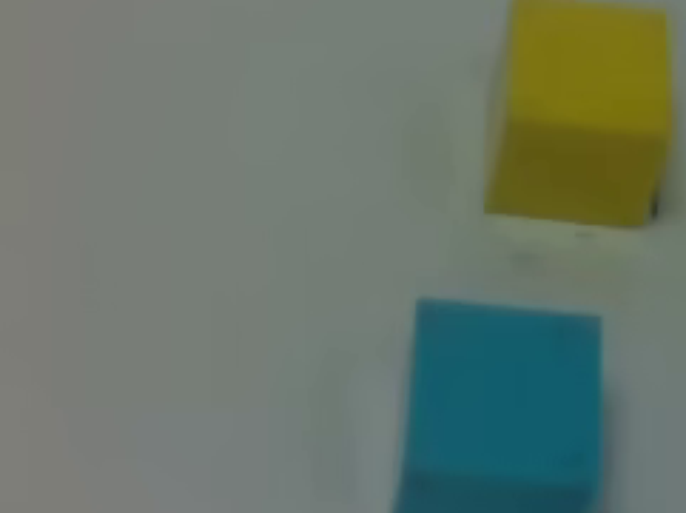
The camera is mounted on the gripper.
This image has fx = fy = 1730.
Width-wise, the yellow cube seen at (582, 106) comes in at 1.6 inches.
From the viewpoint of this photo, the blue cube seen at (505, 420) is 14.0 inches away.
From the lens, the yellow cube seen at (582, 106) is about 16.0 inches away.
